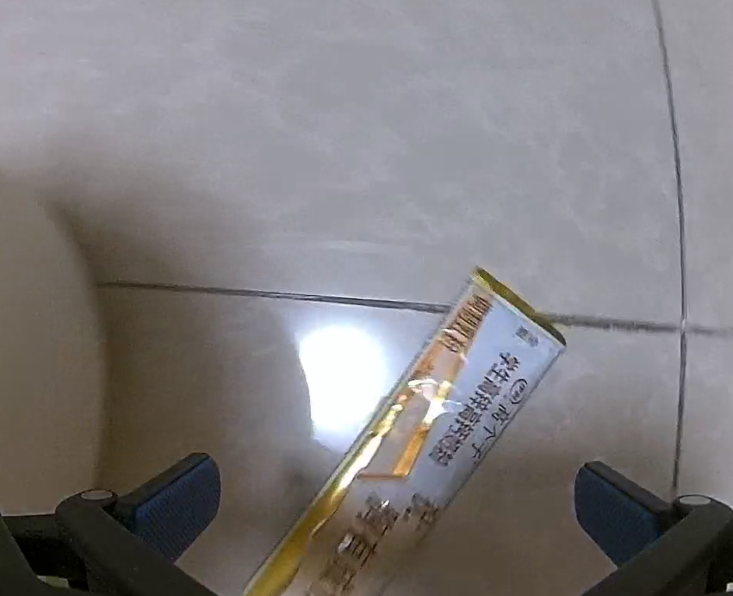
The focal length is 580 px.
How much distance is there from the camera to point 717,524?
0.073 meters

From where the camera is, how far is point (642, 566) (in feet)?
0.213

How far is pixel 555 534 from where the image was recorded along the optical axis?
7.27 inches

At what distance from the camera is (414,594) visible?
19.8cm

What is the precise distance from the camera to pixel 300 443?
0.692 ft

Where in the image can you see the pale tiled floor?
(419, 68)

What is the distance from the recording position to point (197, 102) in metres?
0.247

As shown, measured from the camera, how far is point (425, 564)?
0.198 metres

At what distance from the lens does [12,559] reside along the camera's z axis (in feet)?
0.214

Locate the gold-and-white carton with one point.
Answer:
(419,457)
